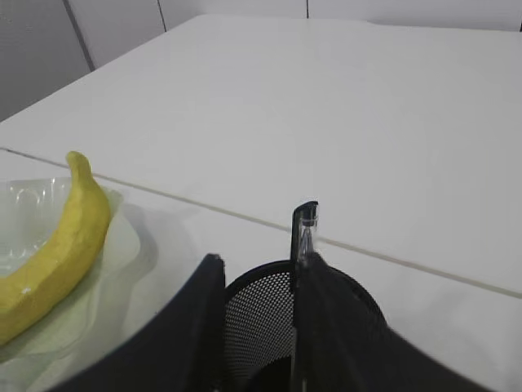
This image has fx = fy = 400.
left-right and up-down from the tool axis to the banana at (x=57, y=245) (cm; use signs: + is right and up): (-16, -11)
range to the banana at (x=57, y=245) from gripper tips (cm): 27
